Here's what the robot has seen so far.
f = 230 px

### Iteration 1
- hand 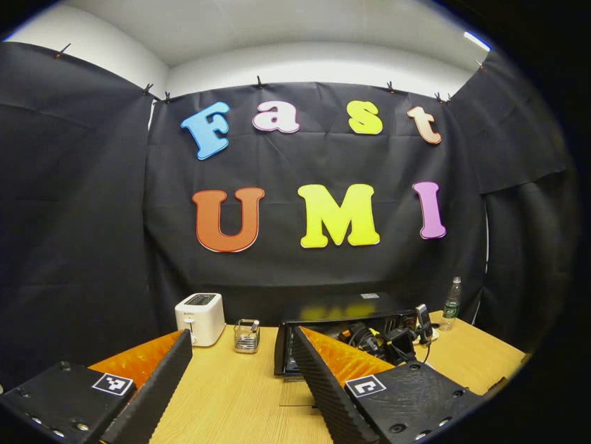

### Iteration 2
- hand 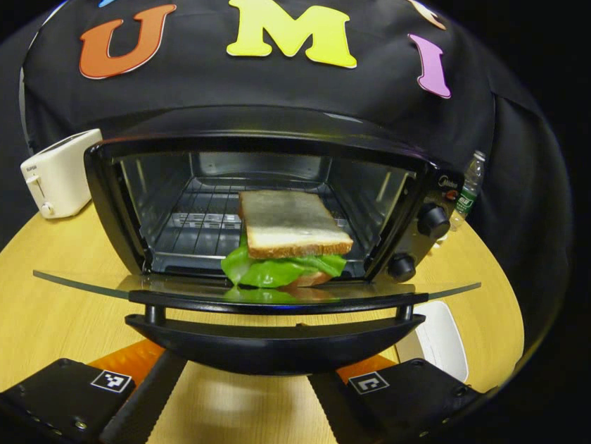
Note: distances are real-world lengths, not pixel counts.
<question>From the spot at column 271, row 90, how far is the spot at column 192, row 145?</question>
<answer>Around 42.4 centimetres.</answer>
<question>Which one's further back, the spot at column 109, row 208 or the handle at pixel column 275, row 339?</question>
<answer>The spot at column 109, row 208.</answer>
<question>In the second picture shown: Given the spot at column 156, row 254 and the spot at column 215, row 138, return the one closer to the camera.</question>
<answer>The spot at column 215, row 138.</answer>
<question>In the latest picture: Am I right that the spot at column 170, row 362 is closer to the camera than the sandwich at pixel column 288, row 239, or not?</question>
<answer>Yes.</answer>
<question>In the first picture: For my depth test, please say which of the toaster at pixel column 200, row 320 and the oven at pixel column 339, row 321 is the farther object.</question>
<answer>The toaster.</answer>
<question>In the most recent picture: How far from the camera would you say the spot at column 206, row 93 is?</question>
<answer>Around 40.9 centimetres.</answer>
